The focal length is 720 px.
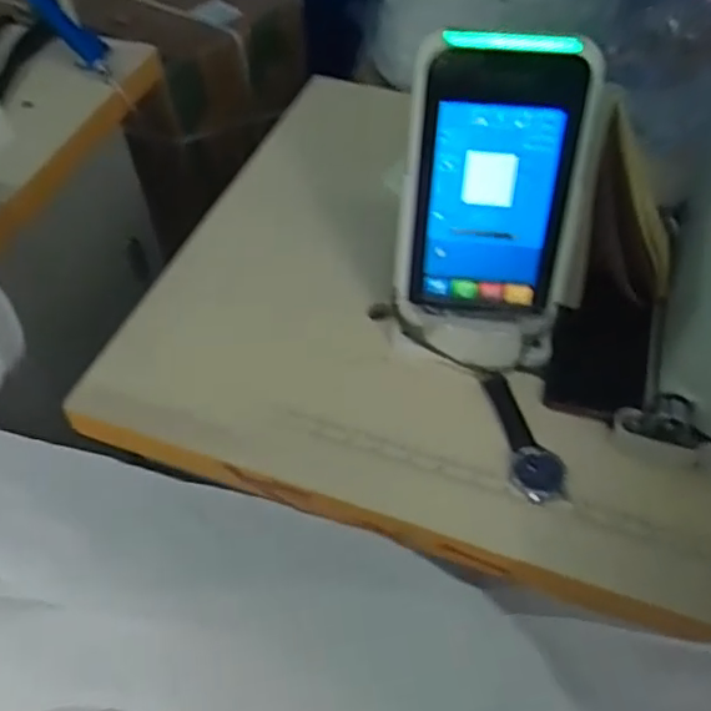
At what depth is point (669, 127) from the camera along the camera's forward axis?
0.781 meters

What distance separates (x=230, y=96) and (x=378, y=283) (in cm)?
70.5

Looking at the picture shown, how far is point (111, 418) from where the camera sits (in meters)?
0.606

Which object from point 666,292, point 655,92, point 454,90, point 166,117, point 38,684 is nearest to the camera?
point 38,684

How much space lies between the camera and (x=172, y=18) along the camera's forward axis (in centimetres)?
117.9

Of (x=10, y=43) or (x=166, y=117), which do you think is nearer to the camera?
(x=10, y=43)

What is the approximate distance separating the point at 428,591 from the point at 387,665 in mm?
51

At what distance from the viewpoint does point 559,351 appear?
610 mm

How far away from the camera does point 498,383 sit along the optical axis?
583mm

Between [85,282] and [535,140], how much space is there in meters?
0.633

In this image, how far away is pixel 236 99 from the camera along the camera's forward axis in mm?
1199

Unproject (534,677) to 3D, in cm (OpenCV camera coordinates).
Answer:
(9.8, 17.7, 39.6)

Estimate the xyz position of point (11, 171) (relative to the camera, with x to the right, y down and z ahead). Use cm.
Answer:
(-38.8, -20.8, 81.6)

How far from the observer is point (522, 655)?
40.3 centimetres

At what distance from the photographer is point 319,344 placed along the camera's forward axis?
2.128ft

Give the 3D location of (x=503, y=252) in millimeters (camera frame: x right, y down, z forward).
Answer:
(115, -80, 561)

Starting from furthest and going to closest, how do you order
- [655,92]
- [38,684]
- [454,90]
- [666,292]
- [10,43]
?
[10,43]
[655,92]
[666,292]
[454,90]
[38,684]

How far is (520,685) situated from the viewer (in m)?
0.399

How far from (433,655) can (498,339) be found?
256 millimetres

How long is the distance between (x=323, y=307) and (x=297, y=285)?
33 millimetres

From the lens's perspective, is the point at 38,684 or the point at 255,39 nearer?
the point at 38,684

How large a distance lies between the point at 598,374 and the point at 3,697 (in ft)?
1.569

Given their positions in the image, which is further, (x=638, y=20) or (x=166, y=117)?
(x=166, y=117)
